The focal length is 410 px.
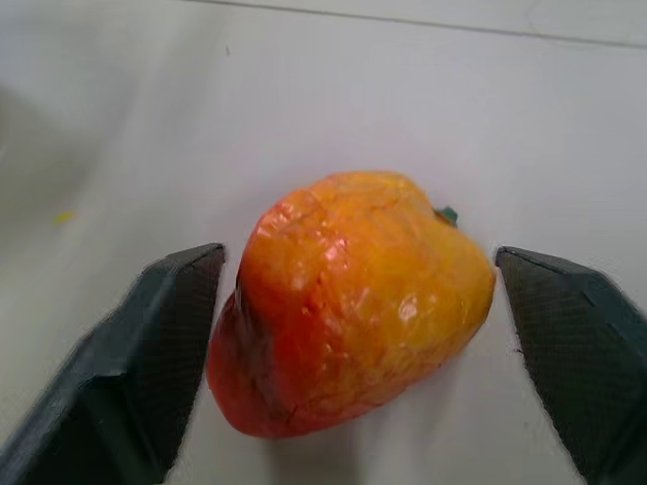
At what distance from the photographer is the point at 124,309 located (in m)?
0.07

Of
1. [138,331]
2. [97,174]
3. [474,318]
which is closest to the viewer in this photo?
[138,331]

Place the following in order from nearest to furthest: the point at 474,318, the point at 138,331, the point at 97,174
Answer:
the point at 138,331 < the point at 474,318 < the point at 97,174

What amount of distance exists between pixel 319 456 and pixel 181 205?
8.8 centimetres

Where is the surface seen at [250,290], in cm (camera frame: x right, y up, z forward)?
(-1.5, -1.0, 8.2)

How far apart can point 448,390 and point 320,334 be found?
5.1 cm

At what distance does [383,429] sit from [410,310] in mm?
45

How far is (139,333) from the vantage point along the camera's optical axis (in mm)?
61

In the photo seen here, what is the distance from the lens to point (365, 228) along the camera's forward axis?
3.17 inches

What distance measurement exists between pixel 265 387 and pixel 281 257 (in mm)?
26

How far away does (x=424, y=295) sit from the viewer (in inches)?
3.06

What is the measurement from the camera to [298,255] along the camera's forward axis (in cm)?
7.8

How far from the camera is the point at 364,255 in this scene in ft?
0.25

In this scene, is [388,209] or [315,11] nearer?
[388,209]

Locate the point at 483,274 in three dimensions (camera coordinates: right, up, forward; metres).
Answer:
(0.036, -0.007, 0.091)

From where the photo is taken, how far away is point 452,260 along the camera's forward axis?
0.280 ft

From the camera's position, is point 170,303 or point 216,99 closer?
point 170,303

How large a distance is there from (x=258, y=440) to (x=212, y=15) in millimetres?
185

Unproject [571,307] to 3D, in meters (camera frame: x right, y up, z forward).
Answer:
(0.044, -0.011, 0.072)

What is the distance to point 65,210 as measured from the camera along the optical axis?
137 mm

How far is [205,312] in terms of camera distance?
8.5cm

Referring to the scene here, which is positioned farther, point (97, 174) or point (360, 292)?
point (97, 174)

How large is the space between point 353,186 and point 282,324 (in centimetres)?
3.6
